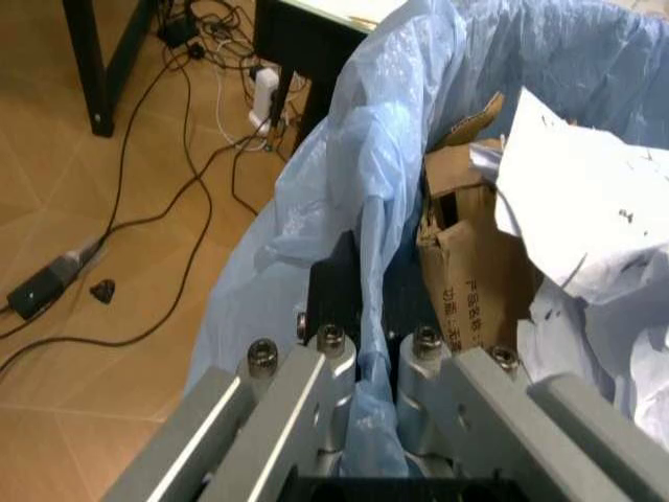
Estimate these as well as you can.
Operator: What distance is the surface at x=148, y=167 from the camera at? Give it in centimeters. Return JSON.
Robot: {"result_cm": 108.4}
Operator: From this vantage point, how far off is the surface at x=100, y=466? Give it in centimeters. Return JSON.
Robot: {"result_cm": 70.4}
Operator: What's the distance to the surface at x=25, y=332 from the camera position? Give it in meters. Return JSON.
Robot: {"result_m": 0.775}
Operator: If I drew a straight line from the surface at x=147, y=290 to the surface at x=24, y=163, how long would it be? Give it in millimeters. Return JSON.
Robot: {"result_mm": 478}
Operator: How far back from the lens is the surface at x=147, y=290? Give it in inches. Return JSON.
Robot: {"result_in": 35.6}
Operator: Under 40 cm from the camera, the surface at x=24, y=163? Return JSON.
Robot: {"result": false}
